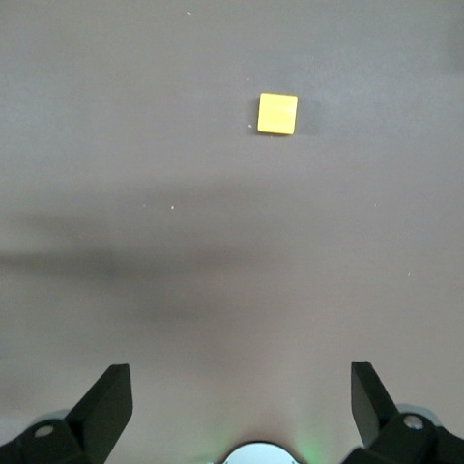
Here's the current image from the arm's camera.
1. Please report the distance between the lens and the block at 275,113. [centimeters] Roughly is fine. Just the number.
50
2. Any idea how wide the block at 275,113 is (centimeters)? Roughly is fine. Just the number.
5
